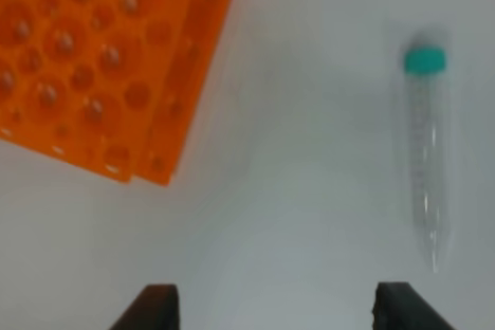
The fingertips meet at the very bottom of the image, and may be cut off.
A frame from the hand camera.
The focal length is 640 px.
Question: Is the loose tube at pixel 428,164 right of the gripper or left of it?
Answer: It's right for the loose tube at pixel 428,164.

